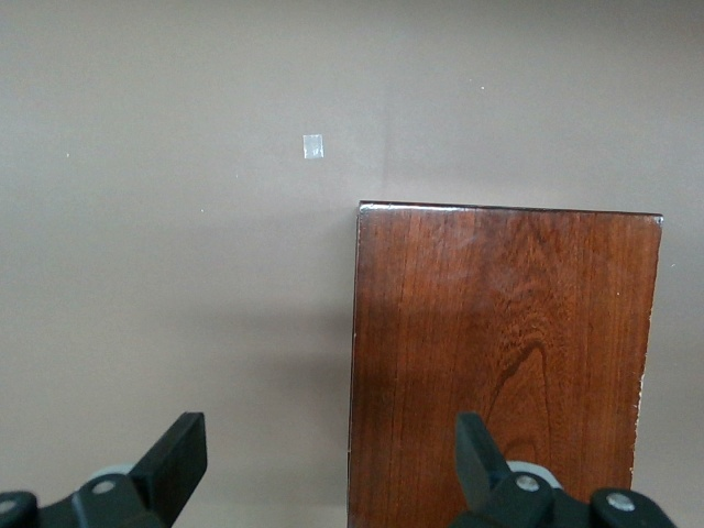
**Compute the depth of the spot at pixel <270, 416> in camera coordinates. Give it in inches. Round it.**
Roughly 23 in.

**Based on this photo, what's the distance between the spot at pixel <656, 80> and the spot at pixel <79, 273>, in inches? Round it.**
Estimated: 31 in.

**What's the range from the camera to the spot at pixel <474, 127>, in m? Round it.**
I'd say 0.55 m.

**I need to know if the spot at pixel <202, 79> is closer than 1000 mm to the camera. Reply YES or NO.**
YES.

